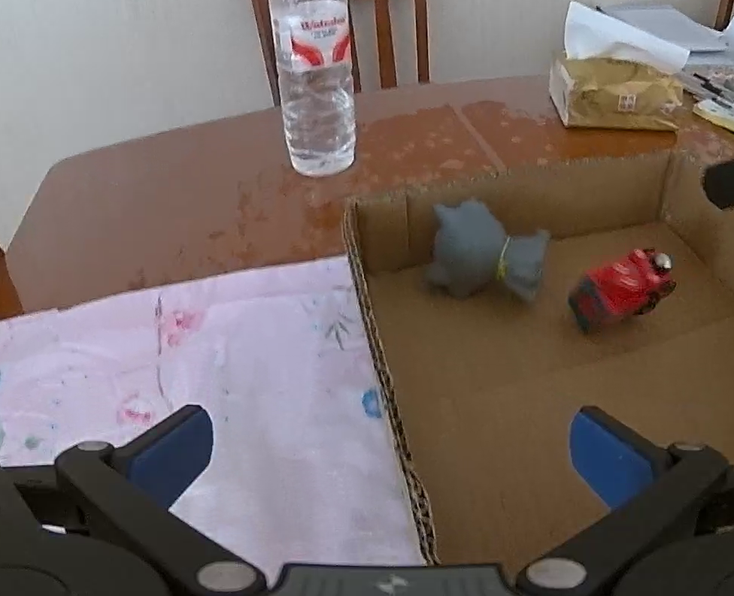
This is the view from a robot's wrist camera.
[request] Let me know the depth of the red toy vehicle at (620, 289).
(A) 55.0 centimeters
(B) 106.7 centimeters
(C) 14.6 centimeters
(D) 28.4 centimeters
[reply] D
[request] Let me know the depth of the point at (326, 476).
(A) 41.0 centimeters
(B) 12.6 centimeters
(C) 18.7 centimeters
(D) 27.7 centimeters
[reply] D
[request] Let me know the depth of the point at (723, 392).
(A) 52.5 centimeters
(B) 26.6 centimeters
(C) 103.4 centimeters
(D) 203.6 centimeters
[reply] B
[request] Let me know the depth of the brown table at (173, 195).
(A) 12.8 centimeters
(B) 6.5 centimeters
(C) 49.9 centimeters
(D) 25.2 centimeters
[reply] C
